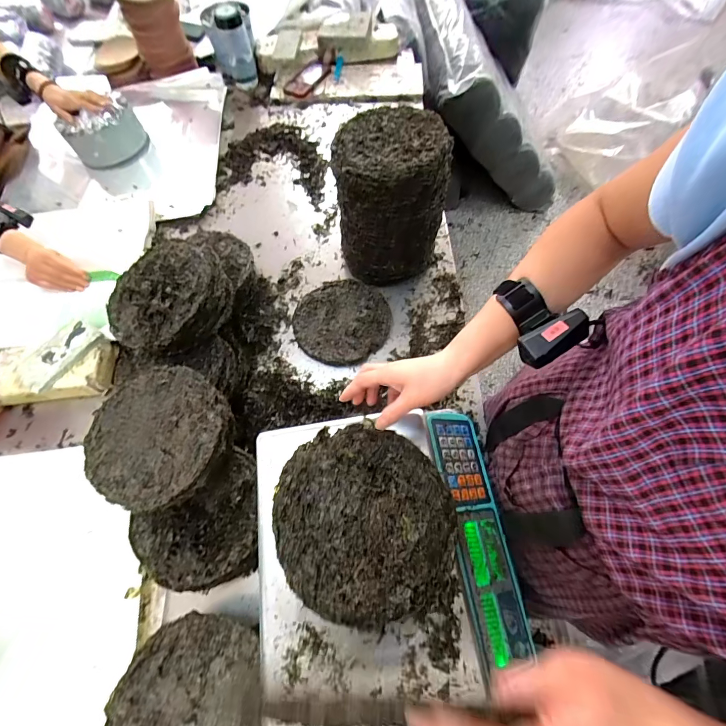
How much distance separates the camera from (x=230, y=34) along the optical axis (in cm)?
101.1

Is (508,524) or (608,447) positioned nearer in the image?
(608,447)

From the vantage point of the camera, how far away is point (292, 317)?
2.586 feet

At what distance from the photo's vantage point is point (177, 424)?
528mm

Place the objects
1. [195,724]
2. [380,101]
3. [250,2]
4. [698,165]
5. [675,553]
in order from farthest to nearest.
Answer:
[250,2]
[380,101]
[195,724]
[675,553]
[698,165]

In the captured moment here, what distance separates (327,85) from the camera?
1111 millimetres

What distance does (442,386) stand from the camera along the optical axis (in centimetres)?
40.4

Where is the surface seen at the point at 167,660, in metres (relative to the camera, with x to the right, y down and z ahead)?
(-0.246, 0.375, 0.466)

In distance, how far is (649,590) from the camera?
27.6cm

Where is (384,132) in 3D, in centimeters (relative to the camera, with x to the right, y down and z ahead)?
(3.8, -39.6, 63.5)

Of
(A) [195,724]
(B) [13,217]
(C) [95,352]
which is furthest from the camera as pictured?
(B) [13,217]

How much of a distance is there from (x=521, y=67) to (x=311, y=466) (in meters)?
2.67

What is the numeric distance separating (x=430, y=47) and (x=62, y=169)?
136.2 centimetres

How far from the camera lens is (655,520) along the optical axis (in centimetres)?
25.5

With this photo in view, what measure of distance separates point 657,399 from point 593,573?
0.23 meters

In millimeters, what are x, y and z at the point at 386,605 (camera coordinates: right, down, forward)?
(24, 250, 380)

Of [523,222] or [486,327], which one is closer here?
[486,327]

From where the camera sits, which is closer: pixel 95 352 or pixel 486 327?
pixel 486 327

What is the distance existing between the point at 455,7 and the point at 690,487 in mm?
2019

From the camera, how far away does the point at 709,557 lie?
225 mm

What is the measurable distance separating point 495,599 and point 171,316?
62.4 centimetres

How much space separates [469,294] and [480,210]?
570 millimetres

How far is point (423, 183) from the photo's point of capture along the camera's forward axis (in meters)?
0.61
